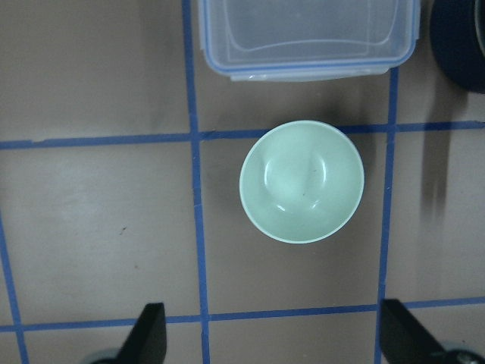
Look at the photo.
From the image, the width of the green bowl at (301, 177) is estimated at 5 in.
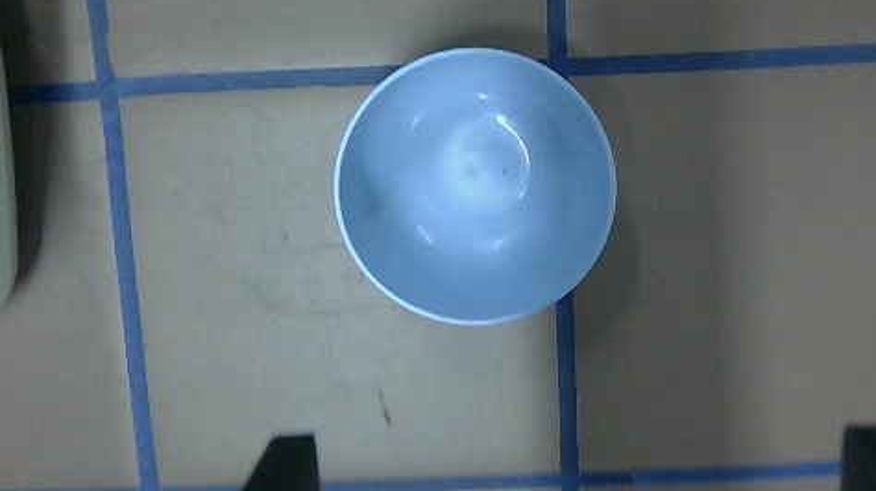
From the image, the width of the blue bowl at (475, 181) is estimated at 5 in.
